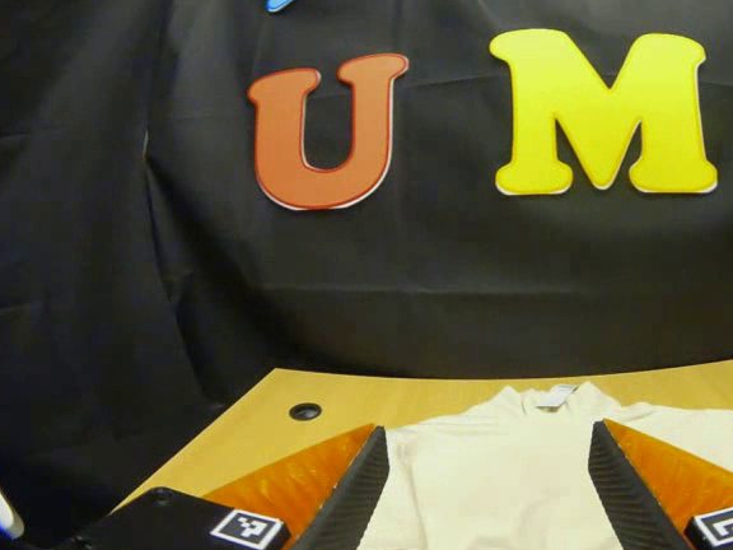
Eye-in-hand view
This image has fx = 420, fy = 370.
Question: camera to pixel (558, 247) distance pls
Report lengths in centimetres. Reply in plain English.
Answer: The range from the camera to pixel (558, 247) is 55.1 cm.

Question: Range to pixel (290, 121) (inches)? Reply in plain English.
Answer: The camera is separated from pixel (290, 121) by 26.7 in.

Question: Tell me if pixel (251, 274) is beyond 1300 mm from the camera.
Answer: Nope

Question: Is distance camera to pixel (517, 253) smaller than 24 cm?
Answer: Nope

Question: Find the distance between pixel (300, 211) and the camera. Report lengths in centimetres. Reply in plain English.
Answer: Pixel (300, 211) appears at a camera distance of 70.3 cm.

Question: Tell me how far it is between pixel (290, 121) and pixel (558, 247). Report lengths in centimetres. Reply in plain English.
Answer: As the crow flies, pixel (290, 121) to pixel (558, 247) is 51.8 cm.

